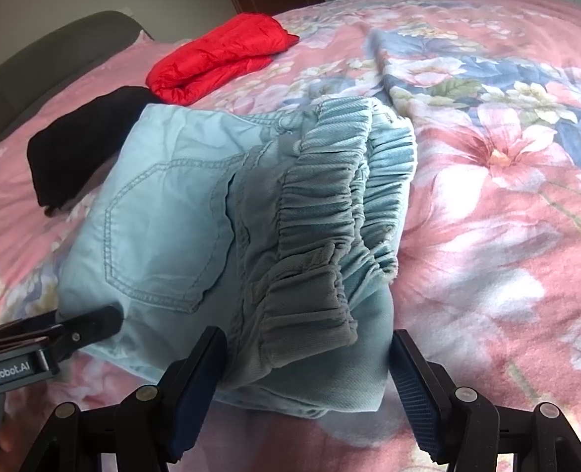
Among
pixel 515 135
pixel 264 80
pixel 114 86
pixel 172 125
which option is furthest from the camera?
pixel 114 86

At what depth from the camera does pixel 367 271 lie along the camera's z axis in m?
0.107

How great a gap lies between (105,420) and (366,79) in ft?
1.079

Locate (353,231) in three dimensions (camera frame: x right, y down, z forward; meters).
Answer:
(0.023, -0.002, 0.111)

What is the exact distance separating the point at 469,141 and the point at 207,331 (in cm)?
18.8

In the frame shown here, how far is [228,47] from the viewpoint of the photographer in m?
0.392

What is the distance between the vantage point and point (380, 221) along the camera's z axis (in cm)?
12.3

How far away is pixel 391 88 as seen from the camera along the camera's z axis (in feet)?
0.780

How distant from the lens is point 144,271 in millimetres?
182

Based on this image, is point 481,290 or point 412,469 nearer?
point 412,469

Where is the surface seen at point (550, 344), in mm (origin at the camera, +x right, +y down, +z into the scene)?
(100, 41, 81)

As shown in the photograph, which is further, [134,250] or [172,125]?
[172,125]

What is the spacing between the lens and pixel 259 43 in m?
0.401

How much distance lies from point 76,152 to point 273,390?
0.436 metres

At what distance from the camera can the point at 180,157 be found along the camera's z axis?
210mm

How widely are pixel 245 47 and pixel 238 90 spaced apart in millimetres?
86

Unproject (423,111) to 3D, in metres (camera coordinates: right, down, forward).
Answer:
(0.097, -0.095, 0.199)

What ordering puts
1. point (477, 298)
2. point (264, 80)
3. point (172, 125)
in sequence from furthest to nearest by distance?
point (264, 80), point (172, 125), point (477, 298)

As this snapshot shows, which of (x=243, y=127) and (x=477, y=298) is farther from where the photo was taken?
(x=243, y=127)

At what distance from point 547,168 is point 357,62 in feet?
0.821

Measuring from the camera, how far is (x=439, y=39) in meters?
0.303

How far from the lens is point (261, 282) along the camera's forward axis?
0.115 m
